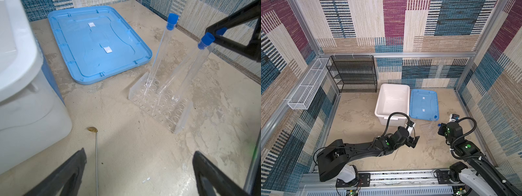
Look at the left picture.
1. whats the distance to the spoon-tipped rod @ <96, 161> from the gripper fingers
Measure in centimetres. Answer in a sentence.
It measures 14.5 cm.
